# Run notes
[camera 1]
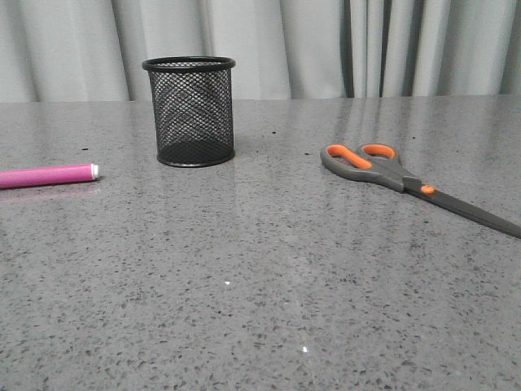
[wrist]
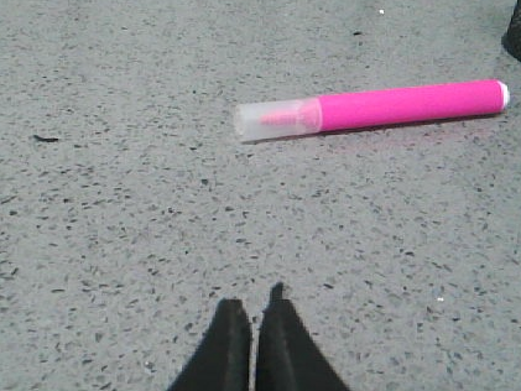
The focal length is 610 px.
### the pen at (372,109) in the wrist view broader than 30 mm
no

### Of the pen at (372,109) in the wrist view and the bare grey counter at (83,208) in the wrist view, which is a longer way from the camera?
pen

